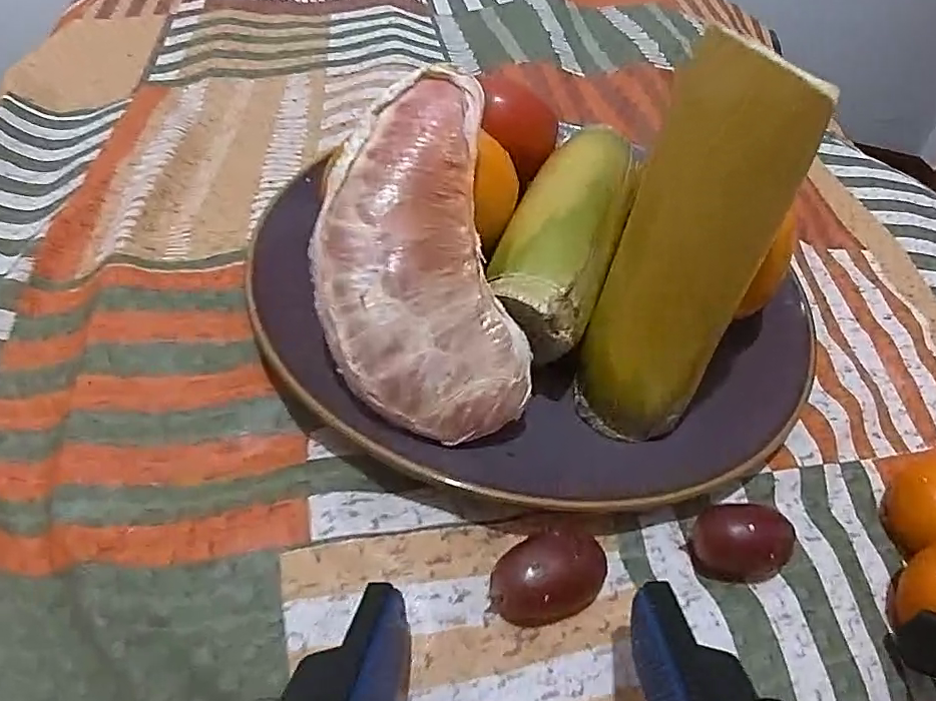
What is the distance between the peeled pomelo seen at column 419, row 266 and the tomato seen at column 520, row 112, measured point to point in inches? 4.1 inches.
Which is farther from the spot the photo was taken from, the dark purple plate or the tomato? The tomato.
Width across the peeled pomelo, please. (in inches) 1.7 inches.
